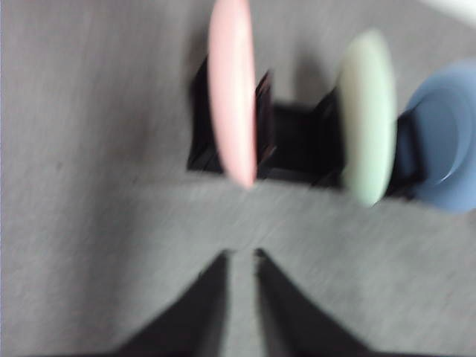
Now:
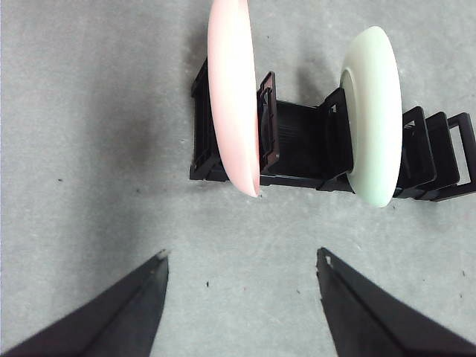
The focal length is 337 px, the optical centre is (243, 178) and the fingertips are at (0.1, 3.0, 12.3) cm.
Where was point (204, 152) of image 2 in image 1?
[202, 145]
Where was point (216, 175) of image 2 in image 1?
[213, 168]
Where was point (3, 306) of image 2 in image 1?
out of view
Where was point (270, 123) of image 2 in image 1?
[267, 119]
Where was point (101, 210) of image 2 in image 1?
[98, 195]
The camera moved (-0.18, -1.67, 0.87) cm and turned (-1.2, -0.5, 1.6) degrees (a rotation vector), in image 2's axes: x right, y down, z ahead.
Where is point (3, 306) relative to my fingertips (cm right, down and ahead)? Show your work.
Match in image 1: out of view, so can't triangulate
Depth by eye ≈ 28.2 cm
Right of the camera = (x − centre x) × depth ÷ focal length = (3 − 243) × 28.2 ÷ 337 = -20.1 cm
Down from the camera = (y − centre y) × depth ÷ focal length = (306 − 178) × 28.2 ÷ 337 = 10.7 cm
From the fingertips = (right, down, depth) − fingertips = (-20.1, 10.7, 28.2) − (0.1, 3.0, 12.3) = (-20.2, 7.7, 15.9) cm
Between the fingers? no
